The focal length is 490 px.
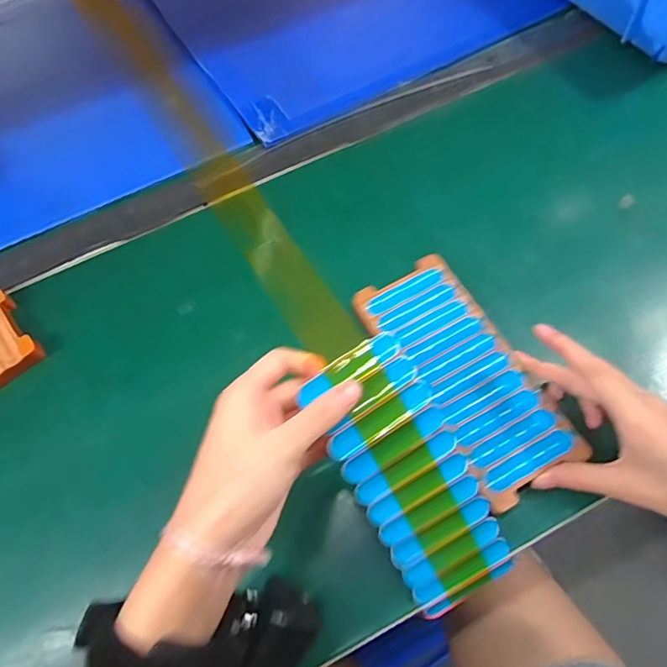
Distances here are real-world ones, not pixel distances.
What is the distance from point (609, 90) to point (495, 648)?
0.543m

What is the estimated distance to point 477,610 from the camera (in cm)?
50.1

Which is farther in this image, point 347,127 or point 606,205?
point 347,127

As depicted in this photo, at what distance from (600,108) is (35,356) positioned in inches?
20.61

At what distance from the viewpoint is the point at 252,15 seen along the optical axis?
21.80 inches

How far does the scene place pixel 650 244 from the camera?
1.319 feet

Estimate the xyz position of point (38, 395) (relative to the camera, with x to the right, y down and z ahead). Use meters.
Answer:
(-0.221, 0.046, 0.371)

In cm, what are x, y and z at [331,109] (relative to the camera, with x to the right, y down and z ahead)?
(-0.2, -21.6, 47.7)

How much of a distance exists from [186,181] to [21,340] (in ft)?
0.633

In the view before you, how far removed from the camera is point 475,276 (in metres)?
0.401

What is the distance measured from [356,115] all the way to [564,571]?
100.7 cm

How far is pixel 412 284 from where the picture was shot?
14.53 inches

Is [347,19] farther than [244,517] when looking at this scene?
Yes

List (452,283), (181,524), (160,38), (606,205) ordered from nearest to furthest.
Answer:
(181,524) < (452,283) < (606,205) < (160,38)

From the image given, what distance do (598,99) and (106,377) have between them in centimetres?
49.0

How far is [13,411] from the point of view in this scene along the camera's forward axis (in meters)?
0.366

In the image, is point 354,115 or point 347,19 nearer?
point 354,115

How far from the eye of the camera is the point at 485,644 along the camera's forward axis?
0.490 metres

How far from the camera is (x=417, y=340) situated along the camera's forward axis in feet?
1.149

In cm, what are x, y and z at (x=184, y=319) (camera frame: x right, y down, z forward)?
(-11.9, -1.1, 39.3)

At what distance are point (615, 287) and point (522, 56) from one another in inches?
10.09

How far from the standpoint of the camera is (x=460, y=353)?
0.345 m

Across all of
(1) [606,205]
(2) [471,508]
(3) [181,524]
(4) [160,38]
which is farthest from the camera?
(4) [160,38]
